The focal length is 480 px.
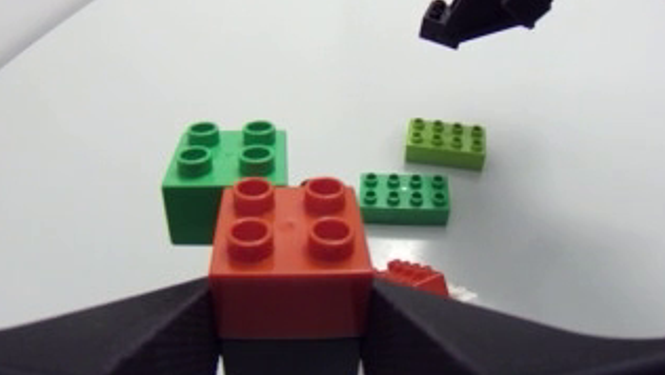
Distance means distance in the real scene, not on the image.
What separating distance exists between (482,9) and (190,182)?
24.6cm

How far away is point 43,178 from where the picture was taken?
0.384 meters

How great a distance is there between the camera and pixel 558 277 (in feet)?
0.990

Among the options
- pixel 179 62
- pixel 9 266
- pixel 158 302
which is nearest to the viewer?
pixel 158 302

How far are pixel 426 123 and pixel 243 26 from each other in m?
0.275

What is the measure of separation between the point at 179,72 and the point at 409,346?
46.7cm

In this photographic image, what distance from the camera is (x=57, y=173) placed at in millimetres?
388

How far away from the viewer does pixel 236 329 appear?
0.320 ft

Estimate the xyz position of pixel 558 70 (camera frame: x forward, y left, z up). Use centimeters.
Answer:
(45.3, -24.0, 11.8)

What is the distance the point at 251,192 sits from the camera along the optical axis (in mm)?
114

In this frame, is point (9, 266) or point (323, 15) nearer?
point (9, 266)

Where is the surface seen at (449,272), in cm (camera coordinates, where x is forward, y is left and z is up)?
(31.1, -7.8, -5.7)

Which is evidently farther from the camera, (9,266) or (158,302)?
(9,266)

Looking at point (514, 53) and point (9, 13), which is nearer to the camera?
point (514, 53)

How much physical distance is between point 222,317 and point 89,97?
1.486 feet

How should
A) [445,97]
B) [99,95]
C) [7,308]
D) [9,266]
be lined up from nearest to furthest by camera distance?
1. [7,308]
2. [9,266]
3. [445,97]
4. [99,95]

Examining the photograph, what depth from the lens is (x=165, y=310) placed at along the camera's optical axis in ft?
0.241

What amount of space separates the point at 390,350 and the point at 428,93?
38.1 cm

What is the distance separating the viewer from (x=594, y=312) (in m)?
0.281

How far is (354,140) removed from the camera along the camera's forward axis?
0.397m

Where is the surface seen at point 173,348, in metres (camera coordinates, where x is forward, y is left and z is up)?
(0.068, 0.024, -0.025)

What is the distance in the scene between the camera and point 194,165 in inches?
4.69
